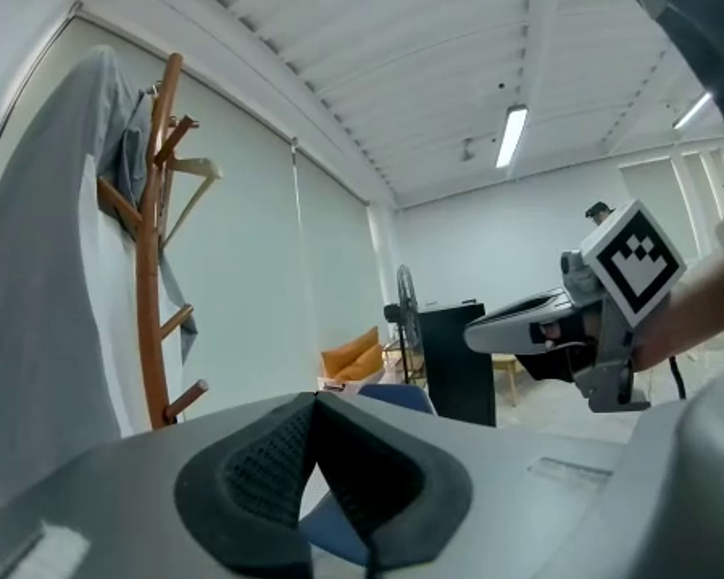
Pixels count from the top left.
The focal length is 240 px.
<question>What's farther from the viewpoint: the rack seen at x=149, y=283 or the spot at pixel x=271, y=363?</question>
<answer>I think the spot at pixel x=271, y=363.</answer>
<question>Would you say the spot at pixel x=516, y=137 or the spot at pixel x=320, y=363 is farther from the camera?</question>
<answer>The spot at pixel x=516, y=137 is farther.</answer>
<question>Quick one: the spot at pixel x=273, y=250 nearer the lens than the spot at pixel x=455, y=254? Answer yes or no.</question>
<answer>yes</answer>
